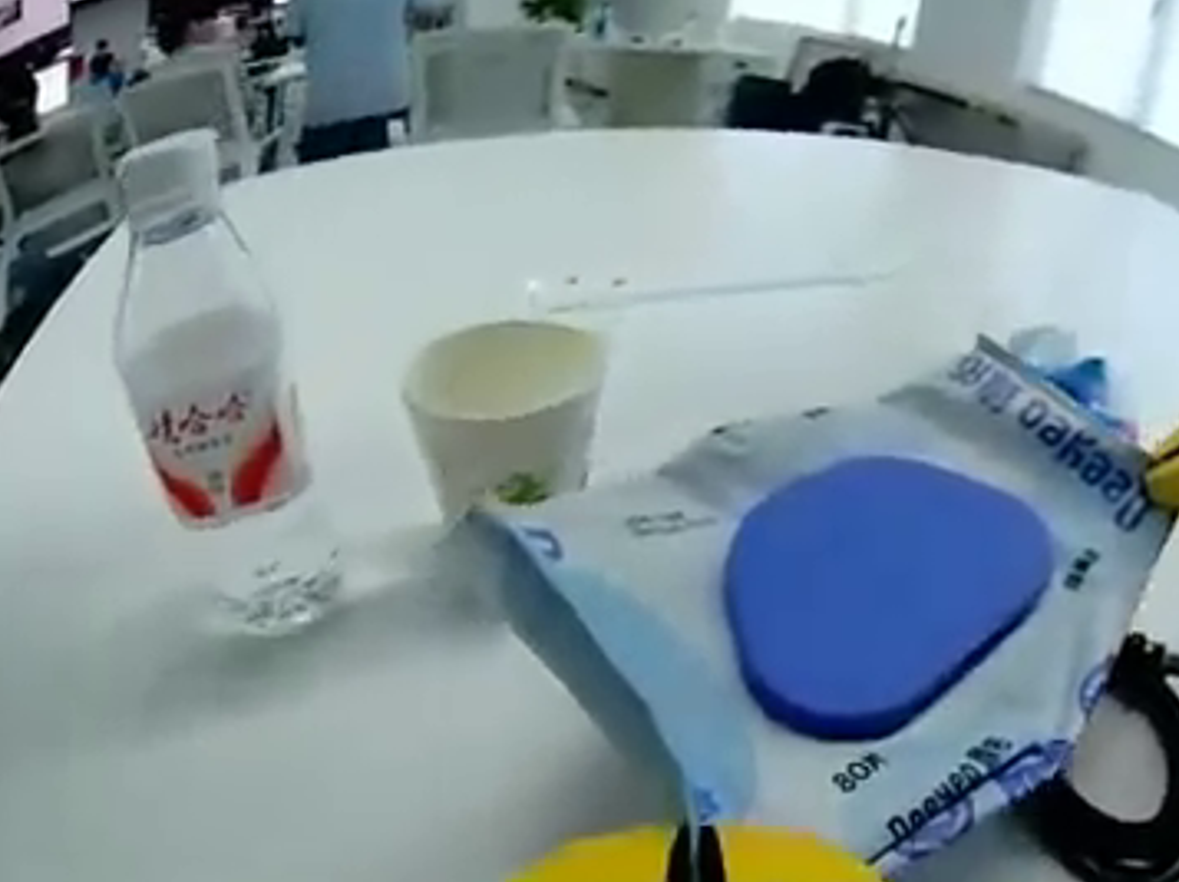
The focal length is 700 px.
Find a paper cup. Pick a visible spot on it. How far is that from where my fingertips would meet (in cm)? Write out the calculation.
Where the fingertips would meet: pixel (659, 800), depth ≈ 12.4 cm
Paper cup: pixel (506, 391), depth ≈ 26.0 cm
Ahead = object depth − fingertip depth = 26.0 − 12.4 = 13.6 cm
Right of the fingertips ≈ -6.1 cm
Down from the fingertips ≈ -10.4 cm
Distance = √(ahead² + right² + down²) = √(13.6² + (-6.1)² + (-10.4)²) = 18.2 cm
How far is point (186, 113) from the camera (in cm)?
154.5
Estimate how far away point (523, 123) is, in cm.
184.6
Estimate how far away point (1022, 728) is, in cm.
14.9
